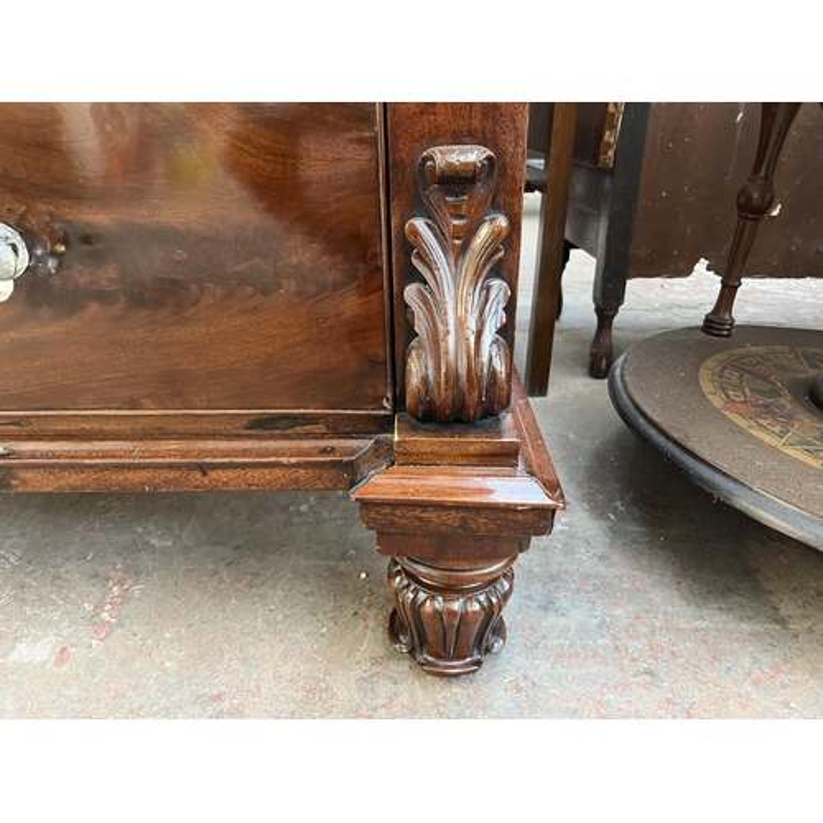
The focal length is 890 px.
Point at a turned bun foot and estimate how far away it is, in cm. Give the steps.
Pixel: (448, 613)
Endpoints: (389, 624), (511, 595)
Size in the image = sqrt((511 - 389)^2 + (624 - 595)^2) = 125 px
Actual size ≈ 9.9 cm
Distance = focal length * actual size / size in the image = 890 * 9.9 / 125 = 70.5 cm
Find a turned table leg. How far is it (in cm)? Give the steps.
Pixel: (751, 211)
Endpoints: (715, 336), (782, 102)
Size in the image = sqrt((782 - 715)^2 + (336 - 102)^2) = 243 px
Actual size ≈ 31.0 cm
Distance = focal length * actual size / size in the image = 890 * 31.0 / 243 = 113.5 cm
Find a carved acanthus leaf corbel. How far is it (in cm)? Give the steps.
Pixel: (456, 293)
Endpoints: (456, 148), (456, 418)
Size in the image = 418 - 148 = 270 px
Actual size ≈ 17.9 cm
Distance = focal length * actual size / size in the image = 890 * 17.9 / 270 = 59.0 cm
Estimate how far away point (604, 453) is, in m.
1.08
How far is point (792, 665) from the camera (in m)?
0.76
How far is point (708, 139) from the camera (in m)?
1.63
